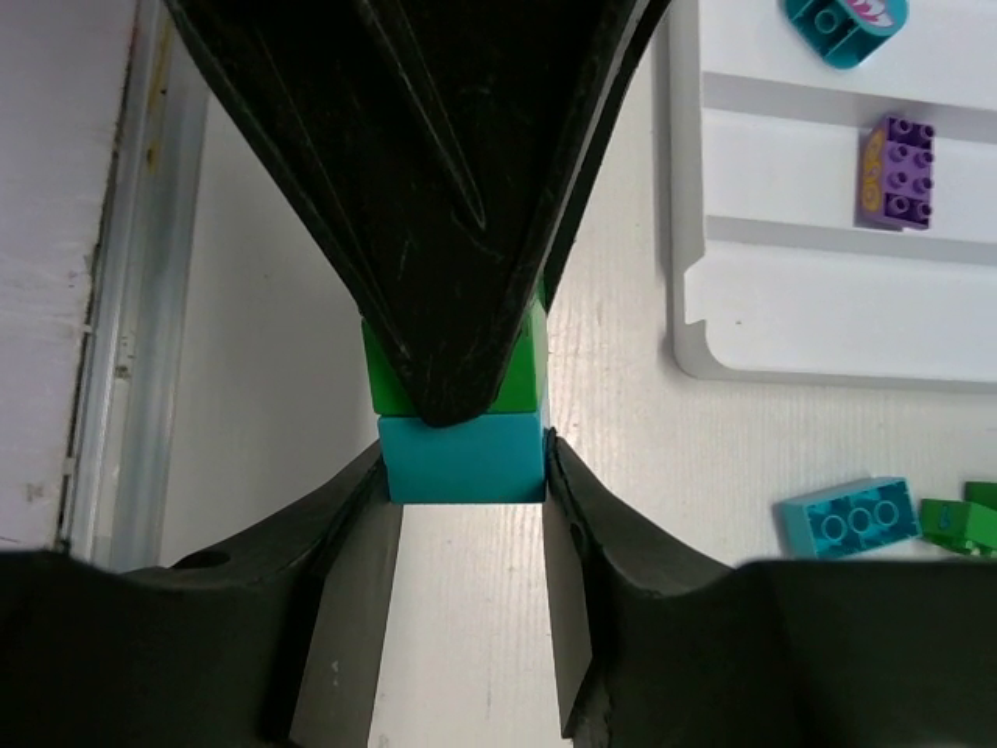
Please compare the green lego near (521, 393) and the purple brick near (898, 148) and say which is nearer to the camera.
the green lego
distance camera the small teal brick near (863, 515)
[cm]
31.8 centimeters
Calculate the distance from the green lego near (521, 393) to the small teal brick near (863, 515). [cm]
28.6 centimeters
